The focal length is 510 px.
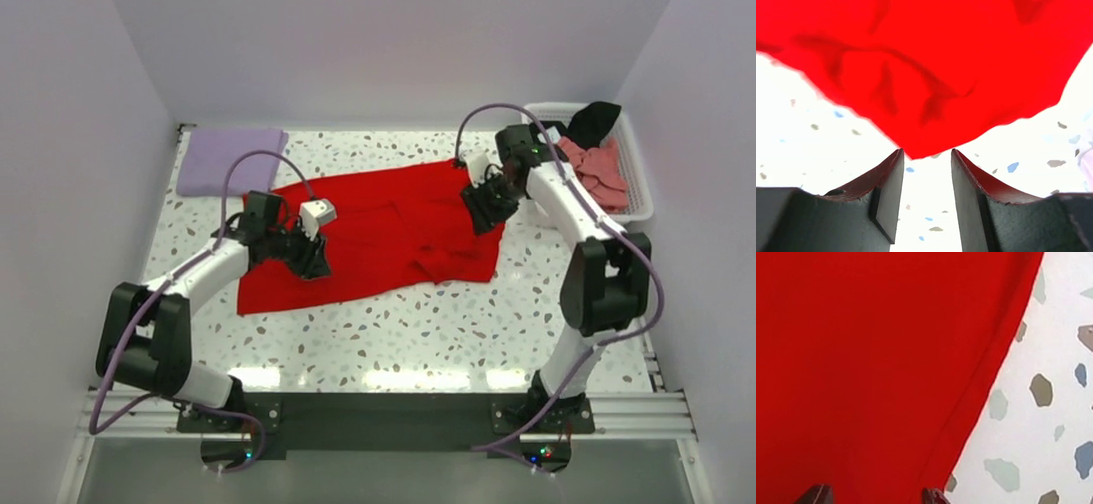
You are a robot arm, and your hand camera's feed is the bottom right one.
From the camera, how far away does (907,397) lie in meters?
0.22

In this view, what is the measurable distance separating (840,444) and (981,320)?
8.6cm

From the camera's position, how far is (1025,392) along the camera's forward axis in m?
0.25

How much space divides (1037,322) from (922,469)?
91mm

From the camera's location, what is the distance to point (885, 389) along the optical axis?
0.22 meters

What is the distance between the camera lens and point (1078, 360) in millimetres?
258

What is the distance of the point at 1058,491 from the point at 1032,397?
0.05 m

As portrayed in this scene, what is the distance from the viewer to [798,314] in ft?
0.68

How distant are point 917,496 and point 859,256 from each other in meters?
0.11

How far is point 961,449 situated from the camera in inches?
9.11

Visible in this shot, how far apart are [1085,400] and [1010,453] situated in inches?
1.96

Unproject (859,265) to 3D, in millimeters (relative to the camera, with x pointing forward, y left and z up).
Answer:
(218, 27, 47)

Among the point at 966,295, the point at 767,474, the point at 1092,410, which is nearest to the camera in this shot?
the point at 767,474

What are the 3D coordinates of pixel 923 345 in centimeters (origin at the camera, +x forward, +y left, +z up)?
(22.7, 0.0, 1.4)

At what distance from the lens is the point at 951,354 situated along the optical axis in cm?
23.2

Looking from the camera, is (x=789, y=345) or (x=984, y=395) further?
(x=984, y=395)

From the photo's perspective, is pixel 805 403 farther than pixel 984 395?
No

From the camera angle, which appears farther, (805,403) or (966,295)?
(966,295)

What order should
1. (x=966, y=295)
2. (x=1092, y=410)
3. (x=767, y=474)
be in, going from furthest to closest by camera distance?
(x=1092, y=410) → (x=966, y=295) → (x=767, y=474)

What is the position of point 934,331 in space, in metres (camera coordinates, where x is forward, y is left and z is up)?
(0.229, -0.004, 0.021)

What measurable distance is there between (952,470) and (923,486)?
0.053 feet

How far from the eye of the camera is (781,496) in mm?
203

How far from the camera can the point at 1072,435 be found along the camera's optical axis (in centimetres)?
25.4
